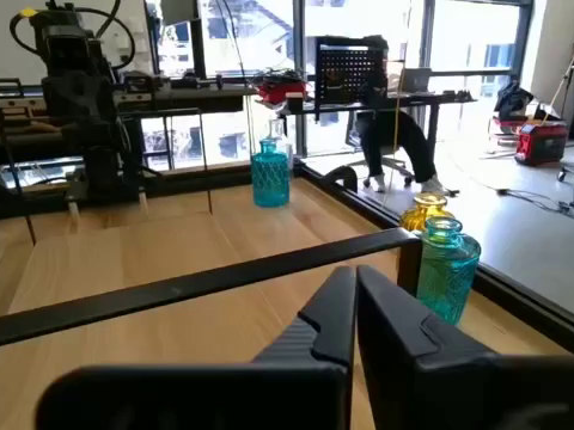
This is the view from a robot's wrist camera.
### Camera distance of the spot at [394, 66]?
282.4 cm

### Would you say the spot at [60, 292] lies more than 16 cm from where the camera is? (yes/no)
Yes

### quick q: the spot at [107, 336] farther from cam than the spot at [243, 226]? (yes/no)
No

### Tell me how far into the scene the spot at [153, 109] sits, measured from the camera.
106.6 cm

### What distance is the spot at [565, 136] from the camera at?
390.9 cm

